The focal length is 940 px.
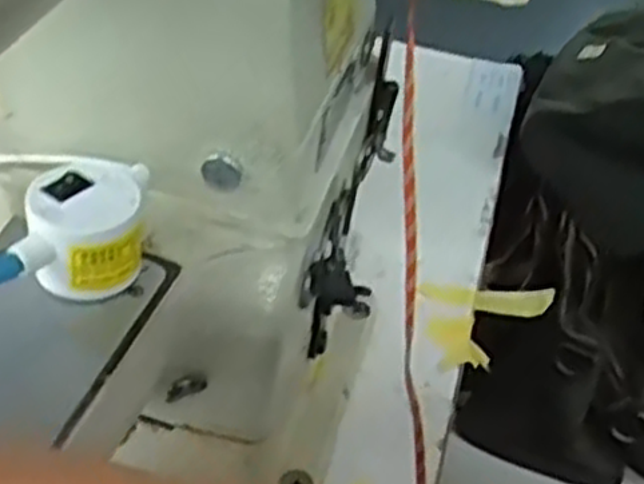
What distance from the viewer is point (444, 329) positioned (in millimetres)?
538

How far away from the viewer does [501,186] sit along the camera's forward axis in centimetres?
63.9

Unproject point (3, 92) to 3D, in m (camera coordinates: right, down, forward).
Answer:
(-0.116, -0.054, 0.341)

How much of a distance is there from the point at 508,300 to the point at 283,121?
0.277 metres

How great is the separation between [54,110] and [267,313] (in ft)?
0.353

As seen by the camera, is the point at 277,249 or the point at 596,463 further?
the point at 596,463

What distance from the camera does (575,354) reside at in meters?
0.604

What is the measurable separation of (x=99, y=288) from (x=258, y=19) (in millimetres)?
101

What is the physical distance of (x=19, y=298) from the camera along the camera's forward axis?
304mm

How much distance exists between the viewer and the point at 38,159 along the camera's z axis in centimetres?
34.4

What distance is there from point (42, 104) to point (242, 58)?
8.2cm

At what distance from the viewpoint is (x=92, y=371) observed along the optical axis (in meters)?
0.287

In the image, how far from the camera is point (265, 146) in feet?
1.063

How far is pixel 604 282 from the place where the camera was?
0.623 meters

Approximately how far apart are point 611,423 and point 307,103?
1.360 ft

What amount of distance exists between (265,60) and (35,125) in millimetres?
95

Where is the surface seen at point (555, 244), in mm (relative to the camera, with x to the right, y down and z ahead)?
(153, 1, 617)

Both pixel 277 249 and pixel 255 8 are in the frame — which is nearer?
pixel 255 8

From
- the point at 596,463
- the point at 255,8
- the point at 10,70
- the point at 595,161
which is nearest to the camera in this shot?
the point at 255,8

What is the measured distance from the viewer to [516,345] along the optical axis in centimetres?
62.6

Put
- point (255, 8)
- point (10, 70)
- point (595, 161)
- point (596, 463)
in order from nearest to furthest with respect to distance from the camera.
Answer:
point (255, 8) → point (10, 70) → point (595, 161) → point (596, 463)

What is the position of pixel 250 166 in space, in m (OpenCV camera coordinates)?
(-0.025, -0.027, 0.330)

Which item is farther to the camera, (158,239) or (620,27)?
(620,27)
